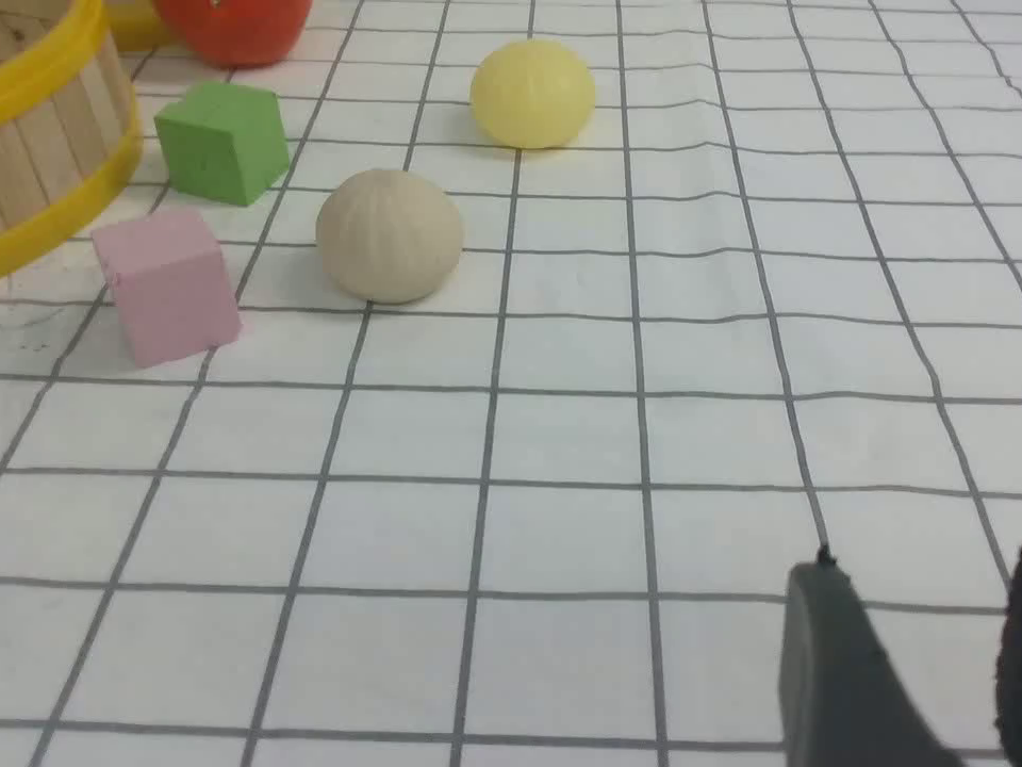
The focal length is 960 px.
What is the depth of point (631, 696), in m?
0.238
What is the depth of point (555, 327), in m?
0.342
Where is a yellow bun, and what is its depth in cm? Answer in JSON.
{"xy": [533, 78], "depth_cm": 40.7}
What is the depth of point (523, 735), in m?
0.230
